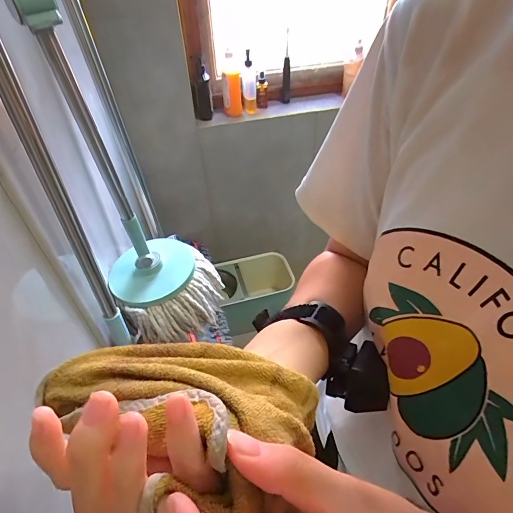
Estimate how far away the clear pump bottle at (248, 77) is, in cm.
124.8
